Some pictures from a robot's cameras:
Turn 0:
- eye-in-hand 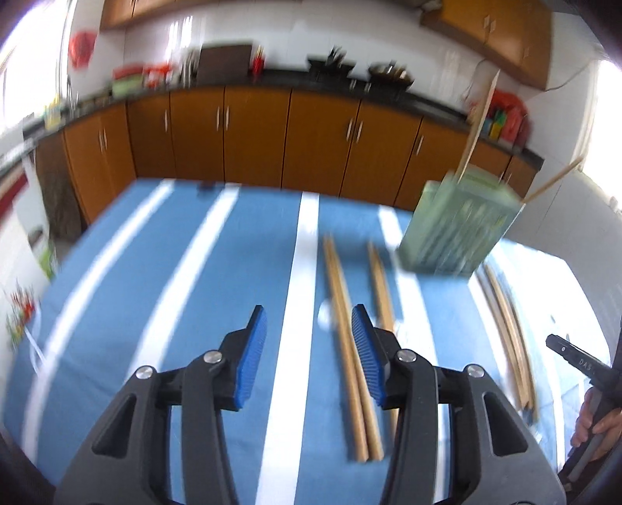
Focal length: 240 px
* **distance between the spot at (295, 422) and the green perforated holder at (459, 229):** 0.254 m
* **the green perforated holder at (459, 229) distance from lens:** 0.232 m
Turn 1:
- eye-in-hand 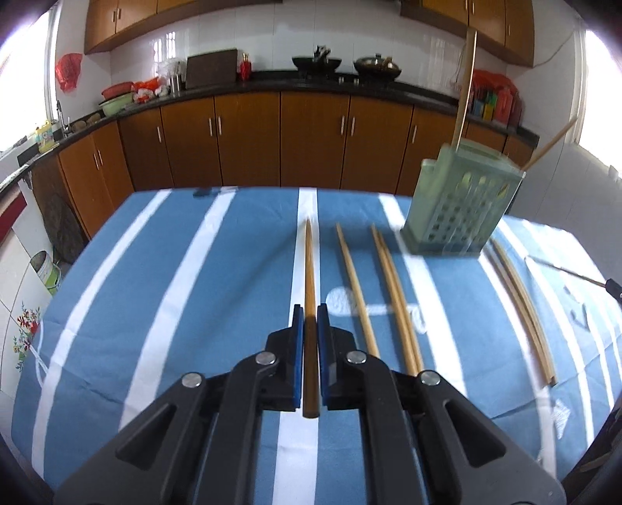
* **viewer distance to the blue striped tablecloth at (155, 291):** 0.210 m
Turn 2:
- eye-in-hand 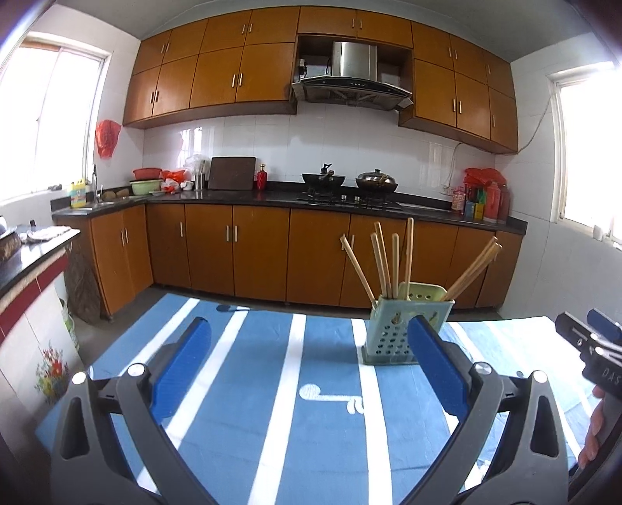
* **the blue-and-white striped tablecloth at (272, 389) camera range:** 0.317 m
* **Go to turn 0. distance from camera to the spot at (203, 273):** 0.246 m
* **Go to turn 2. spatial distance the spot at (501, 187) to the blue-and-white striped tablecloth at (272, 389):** 2.210 m
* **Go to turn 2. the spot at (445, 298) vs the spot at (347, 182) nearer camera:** the spot at (445, 298)
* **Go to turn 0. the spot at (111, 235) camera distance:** 0.260 m
